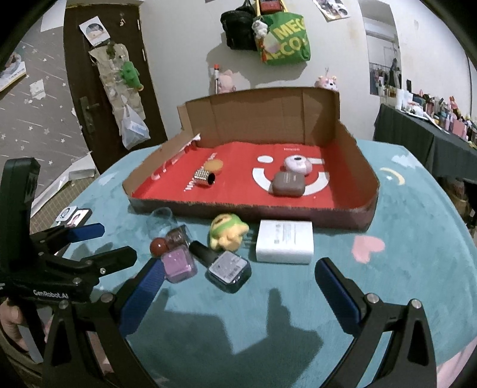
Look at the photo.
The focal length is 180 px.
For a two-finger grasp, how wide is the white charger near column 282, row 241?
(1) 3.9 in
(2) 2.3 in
(2)

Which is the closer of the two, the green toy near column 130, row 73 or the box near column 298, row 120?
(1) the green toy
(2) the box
(2)

